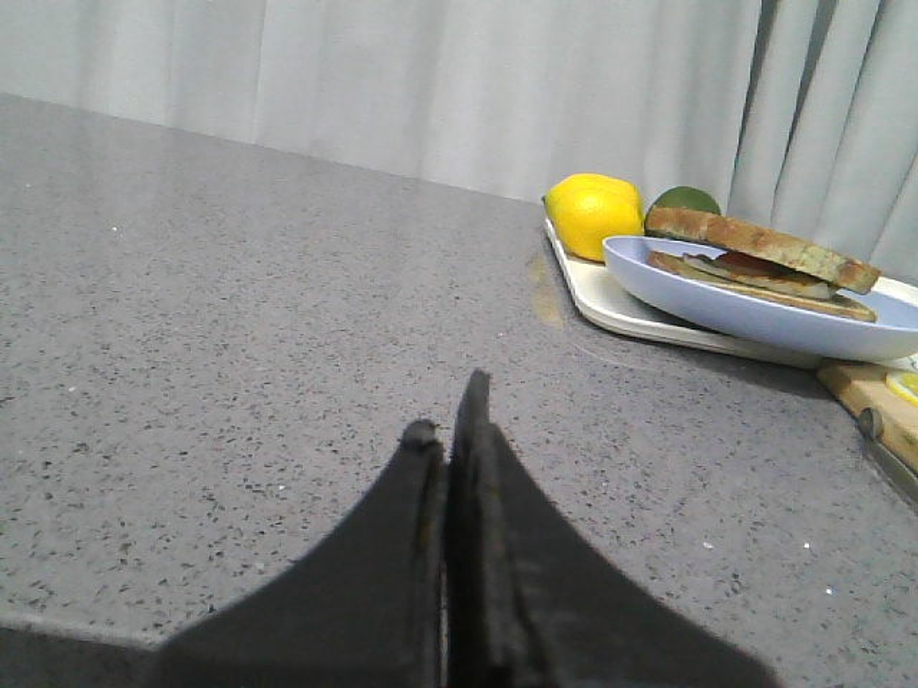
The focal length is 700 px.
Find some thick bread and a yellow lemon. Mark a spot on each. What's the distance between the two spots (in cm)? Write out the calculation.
Thick bread: pixel (674, 222), depth: about 49.9 cm
Yellow lemon: pixel (584, 214), depth: about 56.7 cm
Offset in the image plane: about 5.4 cm
Depth offset = 56.7 - 49.9 = 6.8 cm
Total distance = sqrt(offset in the image plane^2 + depth offset^2) = sqrt(5.4^2 + 6.8^2) = 8.7 cm
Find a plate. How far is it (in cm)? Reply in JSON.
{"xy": [743, 316], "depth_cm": 40.2}
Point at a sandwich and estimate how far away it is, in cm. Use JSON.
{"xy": [766, 264], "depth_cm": 48.1}
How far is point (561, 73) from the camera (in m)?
0.734
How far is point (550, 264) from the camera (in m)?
0.573
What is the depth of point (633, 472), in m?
0.301
